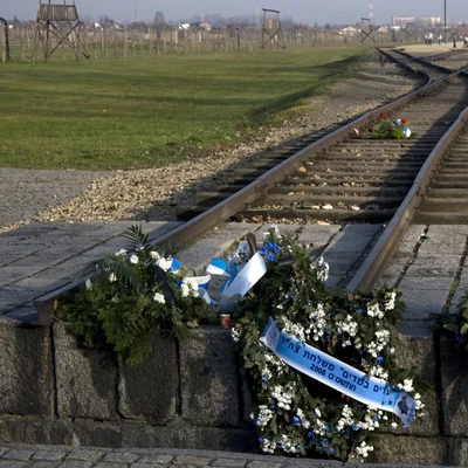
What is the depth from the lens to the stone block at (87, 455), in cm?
427.0
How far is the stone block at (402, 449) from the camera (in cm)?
450.4
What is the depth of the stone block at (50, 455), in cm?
428.5
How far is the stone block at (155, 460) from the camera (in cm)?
422.7
